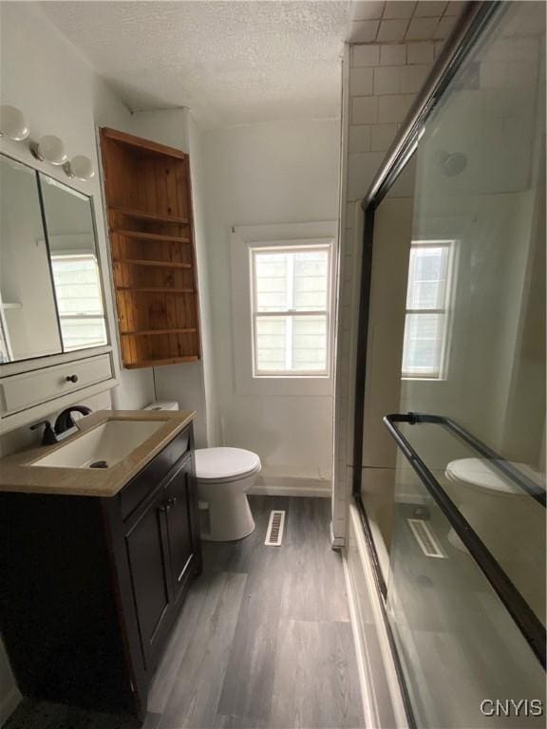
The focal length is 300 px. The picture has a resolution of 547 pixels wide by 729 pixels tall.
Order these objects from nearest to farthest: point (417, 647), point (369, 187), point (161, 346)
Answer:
point (417, 647), point (369, 187), point (161, 346)

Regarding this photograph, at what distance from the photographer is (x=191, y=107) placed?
1.82 metres

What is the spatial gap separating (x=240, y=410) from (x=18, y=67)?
2.04 meters

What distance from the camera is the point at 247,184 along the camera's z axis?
209 cm

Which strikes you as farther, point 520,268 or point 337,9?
point 337,9

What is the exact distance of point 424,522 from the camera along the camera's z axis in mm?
1162

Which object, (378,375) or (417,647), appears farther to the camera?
(378,375)

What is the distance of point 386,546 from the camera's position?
4.30 ft

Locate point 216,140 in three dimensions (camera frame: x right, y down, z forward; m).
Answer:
(-0.39, -1.53, 2.06)

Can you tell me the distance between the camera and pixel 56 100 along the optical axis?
129 centimetres

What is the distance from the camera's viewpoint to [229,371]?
2.33m

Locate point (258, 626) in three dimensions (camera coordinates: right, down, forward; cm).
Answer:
(-7, 119, 138)

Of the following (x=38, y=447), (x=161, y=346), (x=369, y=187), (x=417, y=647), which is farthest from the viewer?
(x=161, y=346)

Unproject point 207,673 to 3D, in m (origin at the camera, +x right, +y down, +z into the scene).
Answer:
(-0.26, 1.23, 1.20)

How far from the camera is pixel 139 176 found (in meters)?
1.88

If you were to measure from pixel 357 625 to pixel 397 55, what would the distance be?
2.54 metres

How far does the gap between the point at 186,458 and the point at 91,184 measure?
1417 mm

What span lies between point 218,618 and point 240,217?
7.69 ft

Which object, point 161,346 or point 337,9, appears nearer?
point 337,9

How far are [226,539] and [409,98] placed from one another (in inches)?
100

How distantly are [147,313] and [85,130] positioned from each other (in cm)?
96

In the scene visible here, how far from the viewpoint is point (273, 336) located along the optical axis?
2305 mm

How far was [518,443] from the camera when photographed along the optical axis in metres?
1.04
